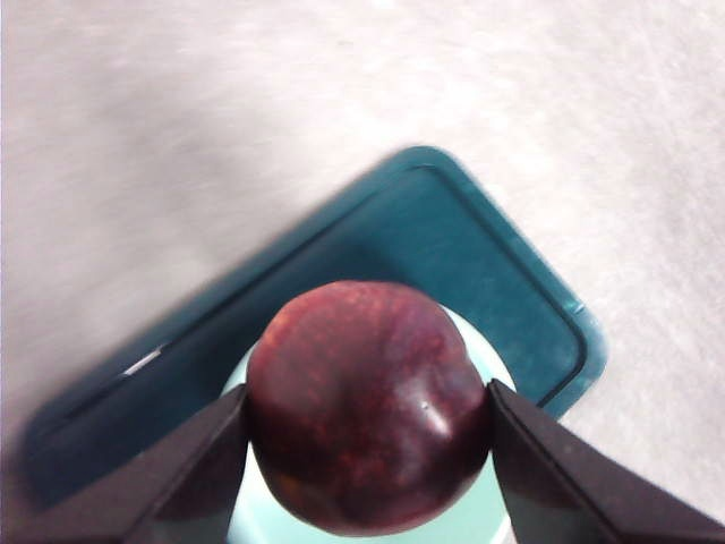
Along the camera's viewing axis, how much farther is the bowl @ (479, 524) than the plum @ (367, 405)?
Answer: 108 millimeters
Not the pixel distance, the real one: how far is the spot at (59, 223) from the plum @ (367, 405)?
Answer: 227 millimeters
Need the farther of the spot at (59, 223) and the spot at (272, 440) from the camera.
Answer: the spot at (59, 223)
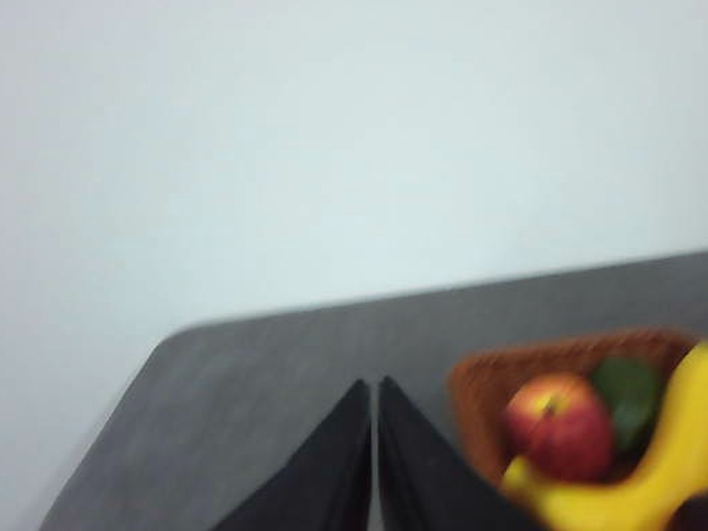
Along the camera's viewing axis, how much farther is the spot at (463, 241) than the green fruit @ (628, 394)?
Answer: 324 millimeters
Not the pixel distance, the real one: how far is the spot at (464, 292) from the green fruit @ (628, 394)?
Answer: 345 millimeters
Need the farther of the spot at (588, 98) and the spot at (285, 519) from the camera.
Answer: the spot at (588, 98)
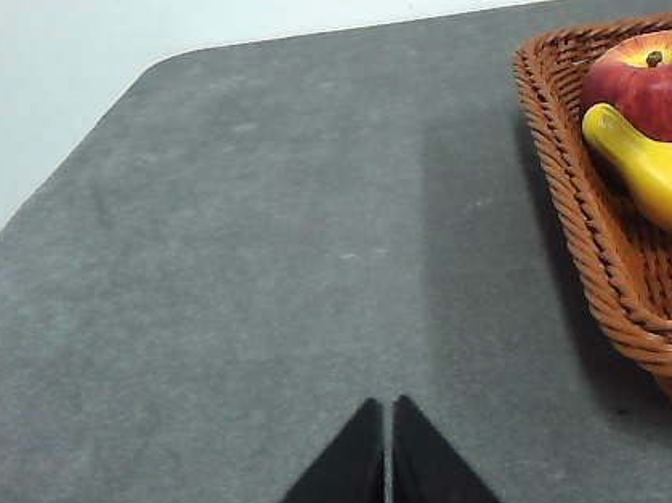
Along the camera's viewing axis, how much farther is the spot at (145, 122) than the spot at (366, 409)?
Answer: 479 millimeters
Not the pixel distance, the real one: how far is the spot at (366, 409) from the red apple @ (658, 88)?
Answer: 253 millimeters
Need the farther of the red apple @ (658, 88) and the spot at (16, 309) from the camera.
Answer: the spot at (16, 309)
